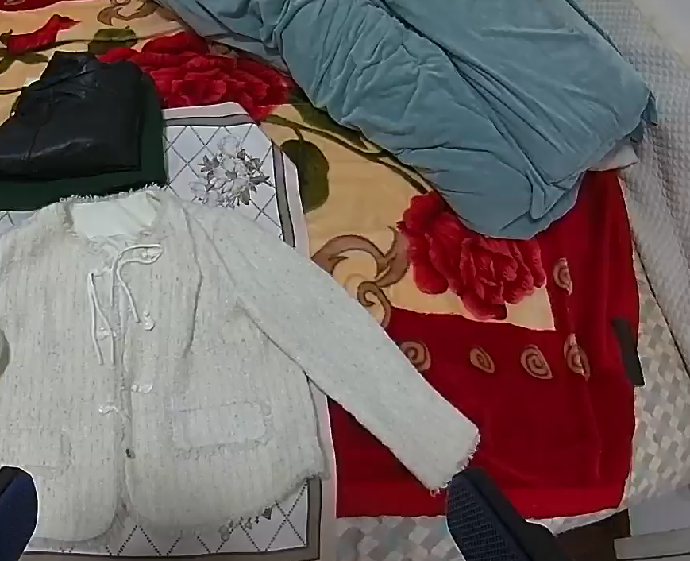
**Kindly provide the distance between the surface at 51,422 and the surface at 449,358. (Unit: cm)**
66.7

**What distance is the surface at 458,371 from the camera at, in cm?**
84.9

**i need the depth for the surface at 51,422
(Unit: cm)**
58.9

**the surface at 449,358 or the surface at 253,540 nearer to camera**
surface at 253,540

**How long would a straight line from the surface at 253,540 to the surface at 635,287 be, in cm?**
105.7

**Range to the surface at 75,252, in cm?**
73.6

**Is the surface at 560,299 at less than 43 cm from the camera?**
no

